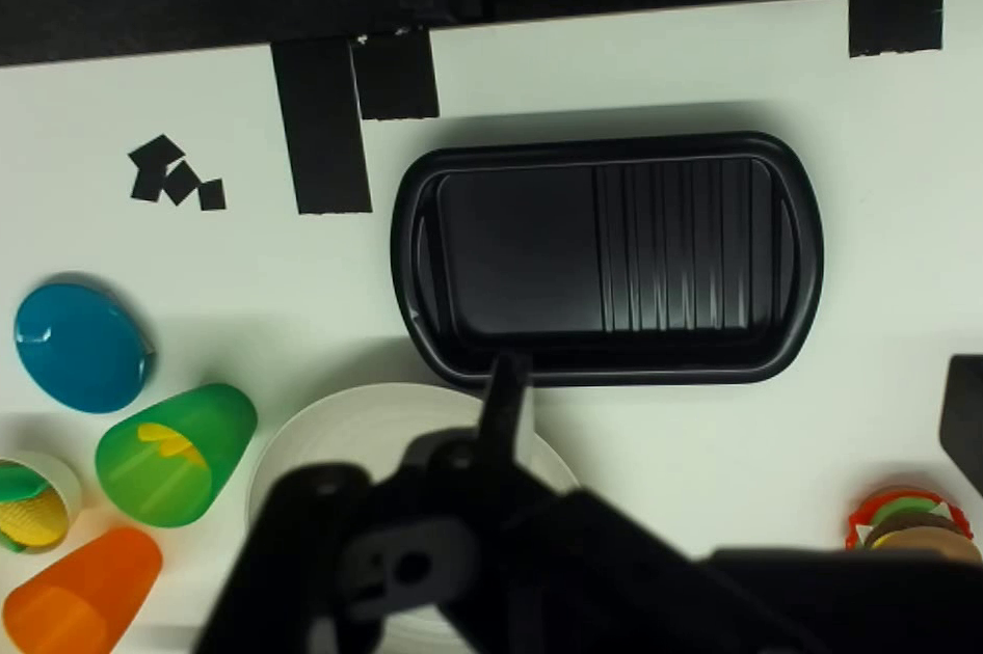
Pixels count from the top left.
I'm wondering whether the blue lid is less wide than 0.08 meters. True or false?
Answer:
False.
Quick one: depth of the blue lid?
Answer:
Around 0.534 meters.
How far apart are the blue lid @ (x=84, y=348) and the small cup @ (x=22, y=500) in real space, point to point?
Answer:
Around 0.112 meters.
